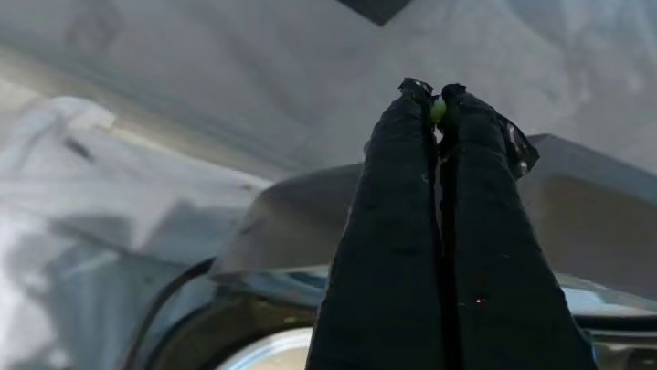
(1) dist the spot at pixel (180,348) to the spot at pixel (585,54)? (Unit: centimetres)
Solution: 38.6 centimeters.
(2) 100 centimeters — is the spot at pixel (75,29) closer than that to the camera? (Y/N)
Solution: Y.
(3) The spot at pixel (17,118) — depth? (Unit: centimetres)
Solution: 53.0 centimeters.
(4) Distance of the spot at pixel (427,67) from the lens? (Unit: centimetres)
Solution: 51.4 centimeters.
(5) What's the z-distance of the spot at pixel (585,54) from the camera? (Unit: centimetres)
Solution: 48.3 centimeters.
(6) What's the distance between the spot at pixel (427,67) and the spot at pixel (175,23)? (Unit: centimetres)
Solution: 21.5 centimeters.
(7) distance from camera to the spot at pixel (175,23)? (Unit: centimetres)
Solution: 49.8 centimeters.
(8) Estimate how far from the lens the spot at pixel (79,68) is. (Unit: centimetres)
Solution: 55.4 centimeters.
